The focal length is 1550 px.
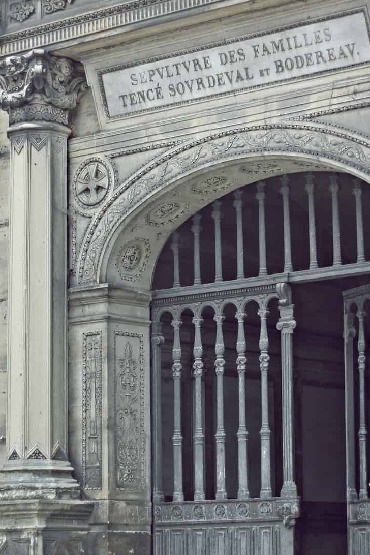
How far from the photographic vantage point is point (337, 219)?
1289 cm

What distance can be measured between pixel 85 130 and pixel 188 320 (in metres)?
2.02

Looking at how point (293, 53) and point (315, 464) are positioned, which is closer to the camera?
point (293, 53)

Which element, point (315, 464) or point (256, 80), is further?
point (315, 464)

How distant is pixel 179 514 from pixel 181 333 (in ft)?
5.53

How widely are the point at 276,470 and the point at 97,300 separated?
11.5 feet

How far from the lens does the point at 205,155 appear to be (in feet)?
43.3

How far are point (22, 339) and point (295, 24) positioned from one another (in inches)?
143

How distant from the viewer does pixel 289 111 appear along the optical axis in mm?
12731

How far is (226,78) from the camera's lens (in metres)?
13.1

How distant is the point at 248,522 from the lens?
1328 centimetres

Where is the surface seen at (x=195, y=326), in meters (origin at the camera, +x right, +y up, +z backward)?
(0.10, -0.44, -13.89)

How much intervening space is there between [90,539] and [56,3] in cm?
476

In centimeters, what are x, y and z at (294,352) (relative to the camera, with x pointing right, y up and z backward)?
(110, -76, -1556)

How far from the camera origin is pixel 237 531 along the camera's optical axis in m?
13.3

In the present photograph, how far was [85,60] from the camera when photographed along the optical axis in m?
13.9

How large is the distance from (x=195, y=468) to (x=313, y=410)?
2302 millimetres

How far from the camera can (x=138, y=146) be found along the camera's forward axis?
13.6 m

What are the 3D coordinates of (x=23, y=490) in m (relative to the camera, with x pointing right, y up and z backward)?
(-1.39, -1.82, -13.30)

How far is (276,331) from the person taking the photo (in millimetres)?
15404
